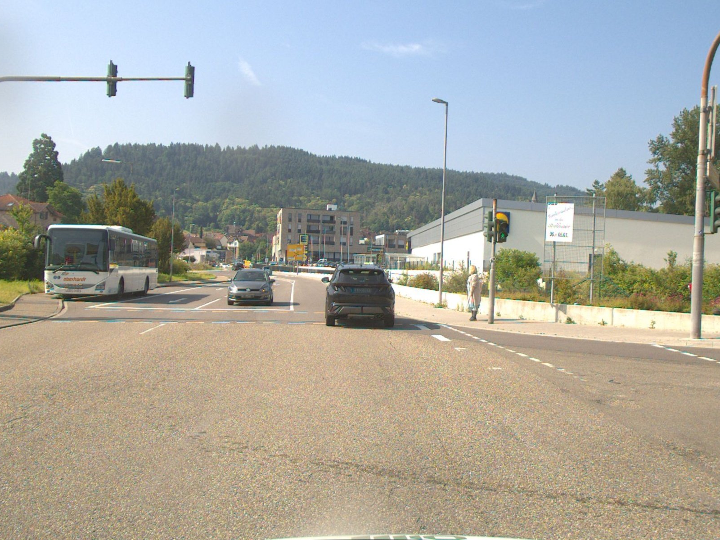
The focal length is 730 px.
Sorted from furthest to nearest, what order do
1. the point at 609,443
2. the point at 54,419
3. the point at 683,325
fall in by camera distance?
the point at 683,325
the point at 54,419
the point at 609,443

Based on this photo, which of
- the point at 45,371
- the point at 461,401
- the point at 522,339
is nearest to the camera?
the point at 461,401

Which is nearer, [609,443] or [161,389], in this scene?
[609,443]

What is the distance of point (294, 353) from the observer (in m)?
13.4

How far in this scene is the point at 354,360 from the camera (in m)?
12.4

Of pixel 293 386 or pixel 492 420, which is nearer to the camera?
pixel 492 420

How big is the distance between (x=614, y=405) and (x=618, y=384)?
166cm

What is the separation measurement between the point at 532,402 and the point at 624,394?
146 centimetres

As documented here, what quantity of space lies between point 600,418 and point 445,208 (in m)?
22.1

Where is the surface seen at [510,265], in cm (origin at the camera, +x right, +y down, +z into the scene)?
(1187, -35, 5705)

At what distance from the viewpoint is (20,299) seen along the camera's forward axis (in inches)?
1067

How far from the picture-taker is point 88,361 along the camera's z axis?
11.8 metres

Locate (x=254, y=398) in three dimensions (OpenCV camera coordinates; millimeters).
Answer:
(-1257, 1458, 8677)

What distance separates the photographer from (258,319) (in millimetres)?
21748

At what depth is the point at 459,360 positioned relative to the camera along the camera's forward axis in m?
12.7

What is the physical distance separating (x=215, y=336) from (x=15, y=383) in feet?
22.2

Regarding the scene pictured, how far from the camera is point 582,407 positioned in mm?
8529

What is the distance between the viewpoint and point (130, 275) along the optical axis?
34.2 metres

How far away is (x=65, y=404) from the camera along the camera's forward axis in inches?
319

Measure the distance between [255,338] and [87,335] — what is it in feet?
12.5

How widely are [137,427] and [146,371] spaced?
3899 mm

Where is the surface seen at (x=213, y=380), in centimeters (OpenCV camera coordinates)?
(-201, 144, 998)

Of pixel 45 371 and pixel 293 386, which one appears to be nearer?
pixel 293 386
